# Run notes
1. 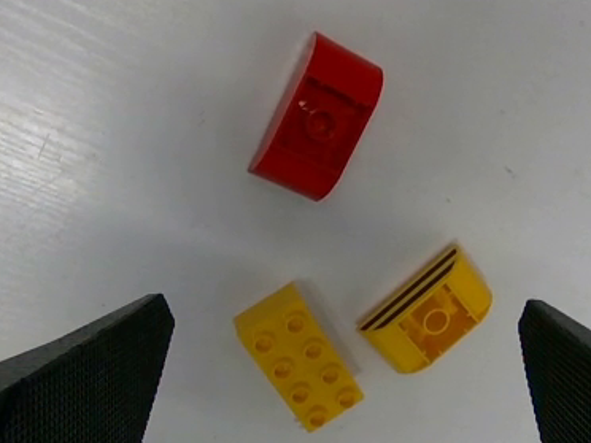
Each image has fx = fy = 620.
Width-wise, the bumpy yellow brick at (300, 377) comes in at 3.2 centimeters.
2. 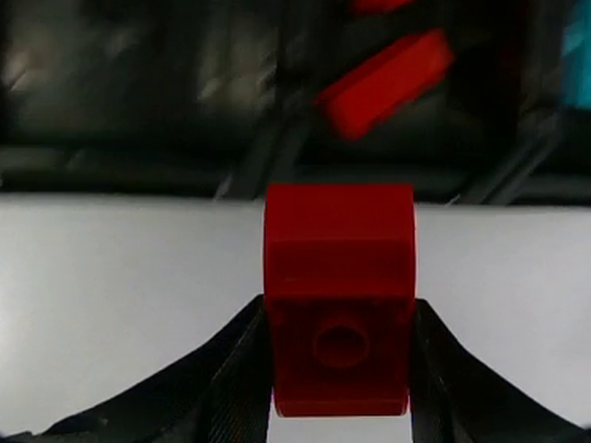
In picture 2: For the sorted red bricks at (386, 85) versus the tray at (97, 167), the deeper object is the sorted red bricks.
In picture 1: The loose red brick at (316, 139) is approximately 3.4 centimeters in width.
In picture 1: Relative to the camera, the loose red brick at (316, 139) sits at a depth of 24.4 centimeters.
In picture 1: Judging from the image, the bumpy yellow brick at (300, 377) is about 6.6 centimeters long.
